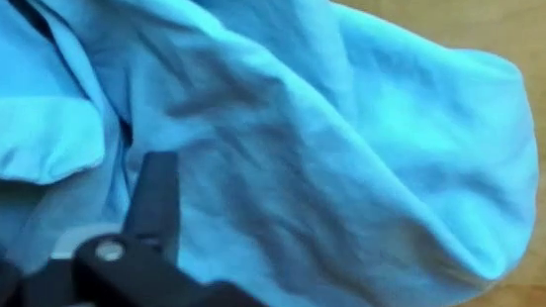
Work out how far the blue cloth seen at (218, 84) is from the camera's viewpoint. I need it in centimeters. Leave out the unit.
26.0
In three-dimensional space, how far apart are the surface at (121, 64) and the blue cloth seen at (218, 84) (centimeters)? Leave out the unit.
5.0
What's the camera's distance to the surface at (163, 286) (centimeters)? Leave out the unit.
10.5
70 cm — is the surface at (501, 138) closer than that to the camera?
yep
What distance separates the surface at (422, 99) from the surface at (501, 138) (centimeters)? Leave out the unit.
3.3
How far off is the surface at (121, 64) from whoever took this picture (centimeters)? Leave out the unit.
28.6
